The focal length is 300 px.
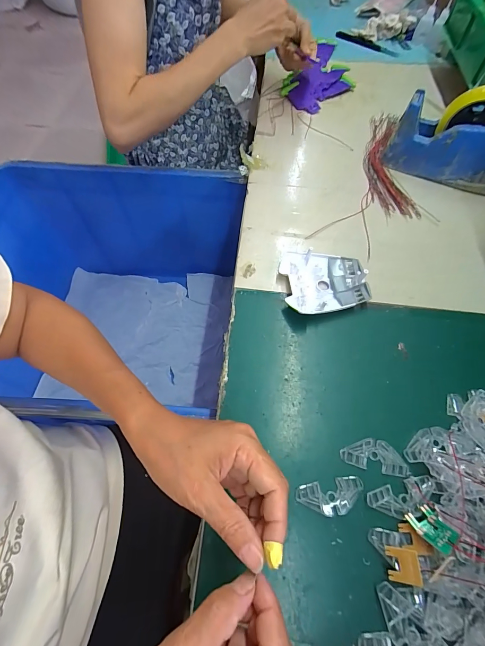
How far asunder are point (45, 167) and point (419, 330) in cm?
72.4

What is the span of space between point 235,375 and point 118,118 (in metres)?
0.423

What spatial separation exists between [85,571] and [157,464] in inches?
9.15

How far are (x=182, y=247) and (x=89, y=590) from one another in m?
0.673

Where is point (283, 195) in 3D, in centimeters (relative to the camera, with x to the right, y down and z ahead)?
(6.7, -20.7, 49.6)

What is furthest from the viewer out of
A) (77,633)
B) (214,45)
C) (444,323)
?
(214,45)

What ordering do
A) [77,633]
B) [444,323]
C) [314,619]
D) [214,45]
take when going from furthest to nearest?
[214,45]
[444,323]
[77,633]
[314,619]

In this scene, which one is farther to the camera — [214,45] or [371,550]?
[214,45]

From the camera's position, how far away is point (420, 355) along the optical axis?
36.9cm

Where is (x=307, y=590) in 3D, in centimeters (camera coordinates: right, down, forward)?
(5.7, 23.3, 26.6)

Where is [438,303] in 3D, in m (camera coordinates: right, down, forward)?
(0.260, -0.026, 0.404)

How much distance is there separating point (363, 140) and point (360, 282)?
1.064 feet

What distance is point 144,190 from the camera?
0.643 meters

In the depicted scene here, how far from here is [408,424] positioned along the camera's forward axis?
32.8 cm

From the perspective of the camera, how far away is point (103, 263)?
2.790ft

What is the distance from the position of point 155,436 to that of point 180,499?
44mm

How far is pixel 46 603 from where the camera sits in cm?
28.1

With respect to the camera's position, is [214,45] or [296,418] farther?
[214,45]

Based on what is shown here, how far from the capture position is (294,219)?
46.8cm

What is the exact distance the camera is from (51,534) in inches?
12.05

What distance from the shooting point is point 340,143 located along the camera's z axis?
55.7cm

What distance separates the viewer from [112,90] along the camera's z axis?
0.442 meters
